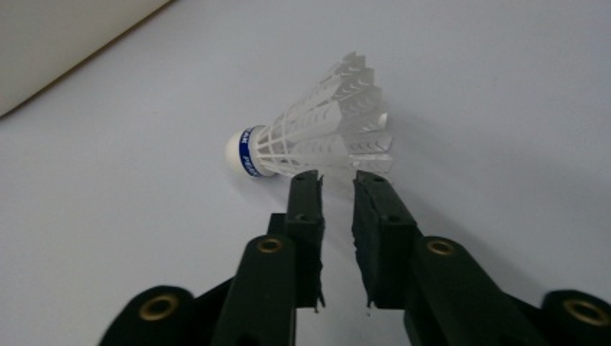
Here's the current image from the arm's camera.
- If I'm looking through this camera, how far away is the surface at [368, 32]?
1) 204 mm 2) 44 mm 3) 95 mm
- 1
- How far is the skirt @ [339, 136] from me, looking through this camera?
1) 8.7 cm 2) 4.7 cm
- 1
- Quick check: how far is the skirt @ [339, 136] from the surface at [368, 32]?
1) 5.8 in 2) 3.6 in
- 1
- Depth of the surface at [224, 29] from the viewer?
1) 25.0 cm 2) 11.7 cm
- 1
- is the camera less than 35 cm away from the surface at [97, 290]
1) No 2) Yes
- 2
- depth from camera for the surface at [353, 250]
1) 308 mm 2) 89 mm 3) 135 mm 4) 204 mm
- 3
